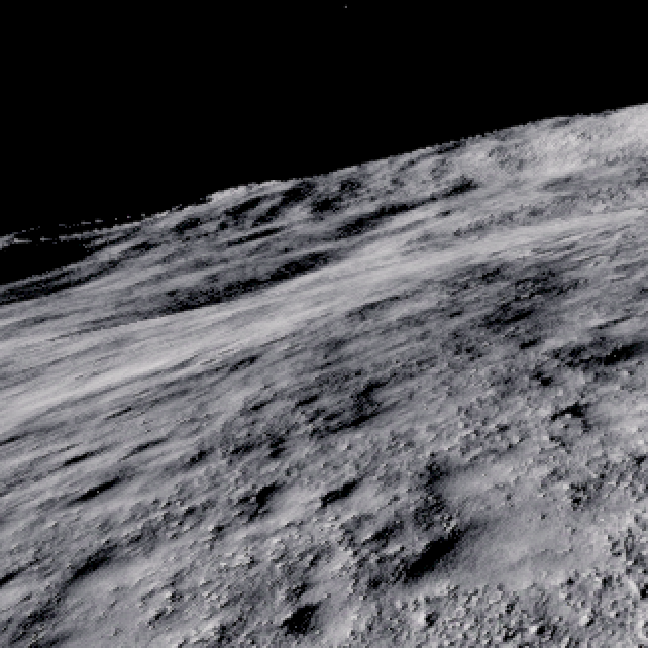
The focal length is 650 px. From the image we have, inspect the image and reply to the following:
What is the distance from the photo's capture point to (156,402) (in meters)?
13.8

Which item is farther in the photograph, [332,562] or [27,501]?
[27,501]

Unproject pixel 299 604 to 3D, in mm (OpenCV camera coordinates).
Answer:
(-212, 2464, 5307)

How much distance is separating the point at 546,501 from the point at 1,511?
783cm

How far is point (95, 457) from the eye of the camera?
36.0ft

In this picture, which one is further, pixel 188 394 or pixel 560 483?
pixel 188 394

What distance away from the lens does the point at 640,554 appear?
4.94 meters

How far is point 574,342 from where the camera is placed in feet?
36.8

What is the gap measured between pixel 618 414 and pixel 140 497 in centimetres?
635

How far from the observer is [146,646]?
17.1 feet

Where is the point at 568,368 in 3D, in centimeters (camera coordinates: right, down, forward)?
(376, 74, 990)

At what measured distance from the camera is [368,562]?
5.74m

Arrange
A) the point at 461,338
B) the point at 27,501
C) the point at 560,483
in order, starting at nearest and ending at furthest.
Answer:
the point at 560,483
the point at 27,501
the point at 461,338

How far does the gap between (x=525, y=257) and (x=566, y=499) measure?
60.9 ft

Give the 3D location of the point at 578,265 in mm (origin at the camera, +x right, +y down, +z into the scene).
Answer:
(7257, -1506, 18934)

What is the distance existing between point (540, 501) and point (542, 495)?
13 cm

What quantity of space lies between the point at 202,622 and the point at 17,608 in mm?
2405

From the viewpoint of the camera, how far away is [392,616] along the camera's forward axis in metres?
4.85

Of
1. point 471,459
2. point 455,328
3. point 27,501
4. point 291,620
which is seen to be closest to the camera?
point 291,620

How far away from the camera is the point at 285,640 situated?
4851 millimetres

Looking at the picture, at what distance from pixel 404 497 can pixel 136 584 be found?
118 inches

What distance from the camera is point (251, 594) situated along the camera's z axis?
564cm

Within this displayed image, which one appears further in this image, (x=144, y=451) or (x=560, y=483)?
(x=144, y=451)
